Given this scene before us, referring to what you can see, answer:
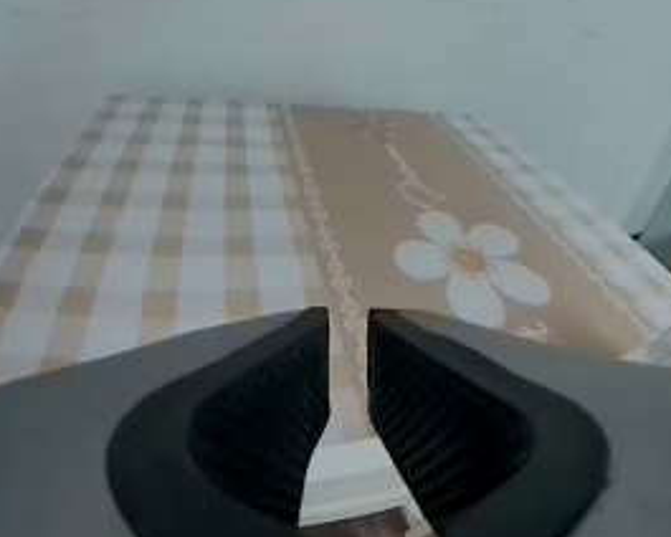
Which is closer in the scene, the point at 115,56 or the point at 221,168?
the point at 221,168

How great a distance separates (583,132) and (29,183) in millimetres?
1530

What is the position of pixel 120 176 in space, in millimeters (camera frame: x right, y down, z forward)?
(-263, -97, 425)

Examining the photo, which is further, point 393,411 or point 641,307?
point 641,307

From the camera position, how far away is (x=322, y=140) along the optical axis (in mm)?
576

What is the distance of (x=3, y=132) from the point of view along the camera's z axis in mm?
614

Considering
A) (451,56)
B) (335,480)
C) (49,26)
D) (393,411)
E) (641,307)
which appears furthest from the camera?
(451,56)

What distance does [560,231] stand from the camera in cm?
49.3

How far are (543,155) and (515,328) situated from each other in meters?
0.908

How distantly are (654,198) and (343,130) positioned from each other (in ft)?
5.019

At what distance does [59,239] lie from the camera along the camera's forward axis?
34.0 centimetres

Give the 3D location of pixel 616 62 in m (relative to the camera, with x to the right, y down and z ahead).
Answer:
(0.882, -0.564, 0.889)

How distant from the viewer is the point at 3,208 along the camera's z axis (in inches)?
28.74

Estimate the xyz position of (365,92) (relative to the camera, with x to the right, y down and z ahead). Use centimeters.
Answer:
(6.6, -37.0, 75.4)

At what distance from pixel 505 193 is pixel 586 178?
927 mm

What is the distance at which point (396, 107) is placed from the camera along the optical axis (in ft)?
2.557

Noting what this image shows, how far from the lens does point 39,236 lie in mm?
335

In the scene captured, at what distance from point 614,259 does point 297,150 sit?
0.471 metres

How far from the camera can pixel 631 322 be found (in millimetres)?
382

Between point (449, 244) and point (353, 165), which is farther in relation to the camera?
point (353, 165)

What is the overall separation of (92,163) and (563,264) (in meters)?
0.601

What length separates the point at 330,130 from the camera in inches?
23.78

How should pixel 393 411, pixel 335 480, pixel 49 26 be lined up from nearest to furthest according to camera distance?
1. pixel 393 411
2. pixel 335 480
3. pixel 49 26
